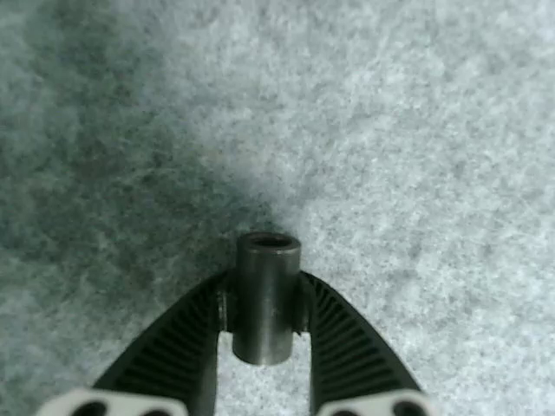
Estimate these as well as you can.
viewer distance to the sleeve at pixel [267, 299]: 4.1 in
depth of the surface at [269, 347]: 4.2 in
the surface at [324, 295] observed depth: 4.4 in
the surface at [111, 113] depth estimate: 4.5 in
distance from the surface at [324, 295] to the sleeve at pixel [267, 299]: 0.7 in
